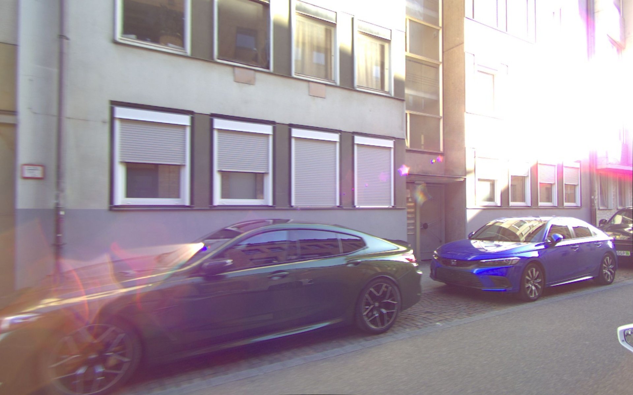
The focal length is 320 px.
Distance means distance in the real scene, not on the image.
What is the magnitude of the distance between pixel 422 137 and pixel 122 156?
867 cm

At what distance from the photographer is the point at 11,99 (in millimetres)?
4815

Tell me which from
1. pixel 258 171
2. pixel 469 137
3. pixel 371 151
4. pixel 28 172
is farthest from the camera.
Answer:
pixel 469 137

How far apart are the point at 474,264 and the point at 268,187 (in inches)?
161

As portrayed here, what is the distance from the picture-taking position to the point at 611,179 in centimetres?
1392

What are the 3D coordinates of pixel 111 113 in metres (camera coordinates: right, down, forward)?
(-3.41, -1.38, 5.36)

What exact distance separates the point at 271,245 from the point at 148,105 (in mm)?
3275

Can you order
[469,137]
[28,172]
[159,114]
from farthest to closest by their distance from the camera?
[469,137], [159,114], [28,172]

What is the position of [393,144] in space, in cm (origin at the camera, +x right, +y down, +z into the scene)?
(186, -133, 815)

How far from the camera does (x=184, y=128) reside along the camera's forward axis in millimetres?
5903

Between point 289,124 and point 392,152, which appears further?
point 392,152

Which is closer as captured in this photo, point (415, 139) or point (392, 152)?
point (392, 152)

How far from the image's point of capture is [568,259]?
6092mm

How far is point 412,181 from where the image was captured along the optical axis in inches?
371

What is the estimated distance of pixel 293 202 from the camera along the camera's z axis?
6.92m

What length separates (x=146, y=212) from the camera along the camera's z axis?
220 inches

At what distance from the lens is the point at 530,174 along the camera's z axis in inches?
435

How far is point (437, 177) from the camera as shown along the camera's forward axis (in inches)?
355

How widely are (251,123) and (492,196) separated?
785 centimetres

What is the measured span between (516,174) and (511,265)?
7.30m

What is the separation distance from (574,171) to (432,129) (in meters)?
6.50

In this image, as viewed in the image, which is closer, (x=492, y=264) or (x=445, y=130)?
(x=492, y=264)

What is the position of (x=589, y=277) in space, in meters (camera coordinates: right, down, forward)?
(5.91, 1.63, 7.08)
